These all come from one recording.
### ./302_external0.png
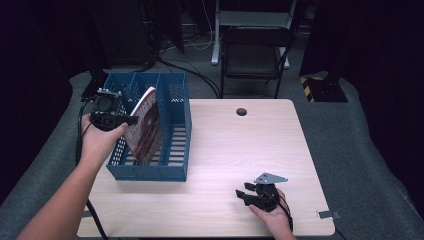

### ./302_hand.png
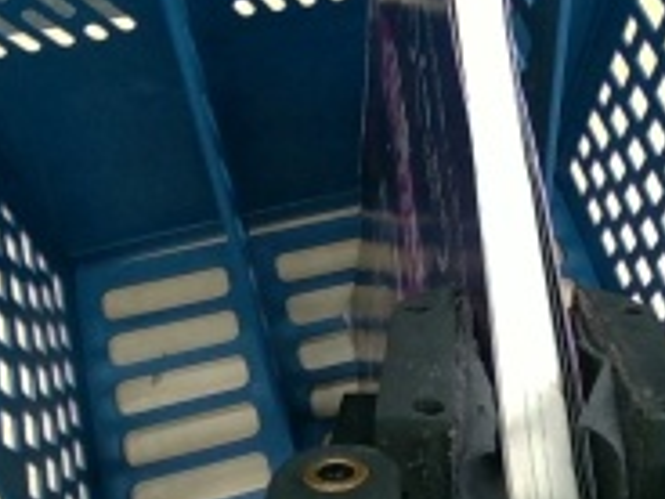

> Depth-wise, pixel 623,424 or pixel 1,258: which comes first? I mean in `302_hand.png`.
pixel 623,424
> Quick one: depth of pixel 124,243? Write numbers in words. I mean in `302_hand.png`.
forty centimetres
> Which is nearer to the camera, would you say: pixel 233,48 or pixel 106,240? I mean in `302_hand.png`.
pixel 233,48
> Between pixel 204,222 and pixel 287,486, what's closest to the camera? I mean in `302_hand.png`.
pixel 287,486
